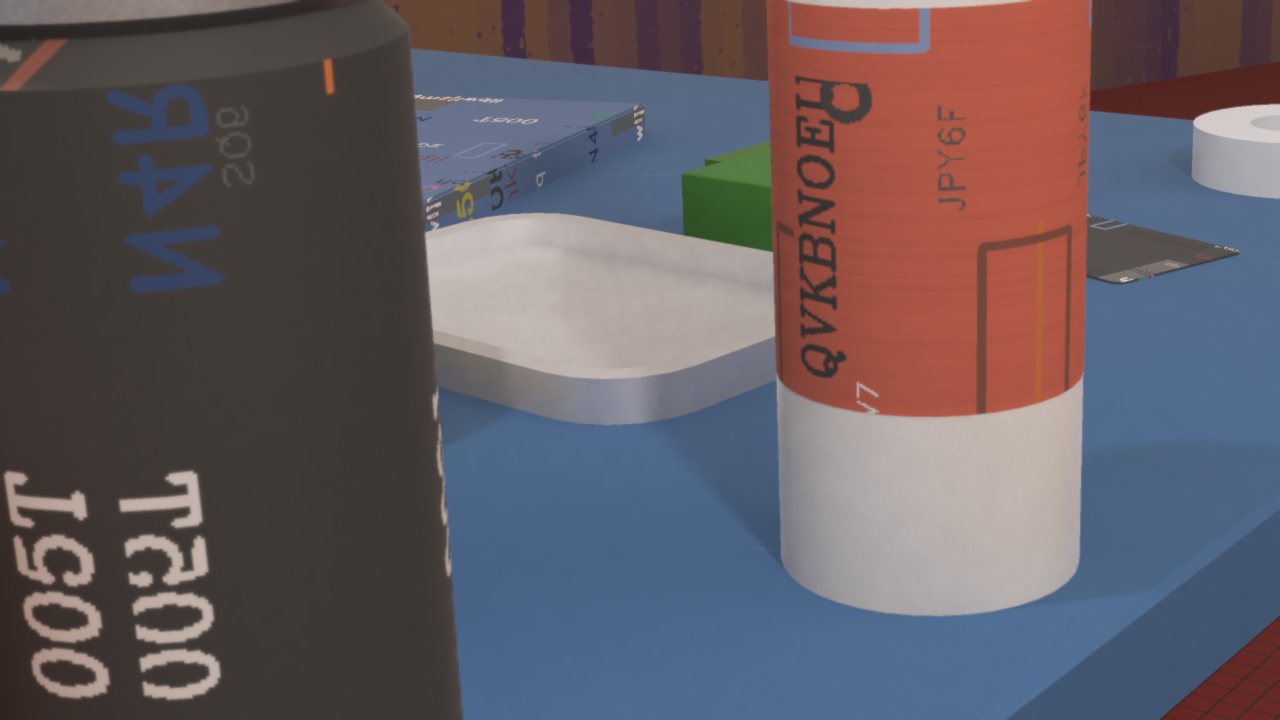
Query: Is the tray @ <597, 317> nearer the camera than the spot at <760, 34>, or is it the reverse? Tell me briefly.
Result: The tray @ <597, 317>, I think.
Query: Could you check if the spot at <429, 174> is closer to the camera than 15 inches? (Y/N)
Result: N
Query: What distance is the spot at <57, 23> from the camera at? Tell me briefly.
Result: The spot at <57, 23> sits about 9.1 inches away.
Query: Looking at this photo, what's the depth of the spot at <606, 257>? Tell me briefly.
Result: It's roughly 25.4 inches from the lens.
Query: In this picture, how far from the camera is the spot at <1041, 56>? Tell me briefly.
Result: Looks like 14.3 inches.
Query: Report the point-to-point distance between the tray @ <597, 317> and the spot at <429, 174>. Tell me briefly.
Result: About 6.5 inches apart.
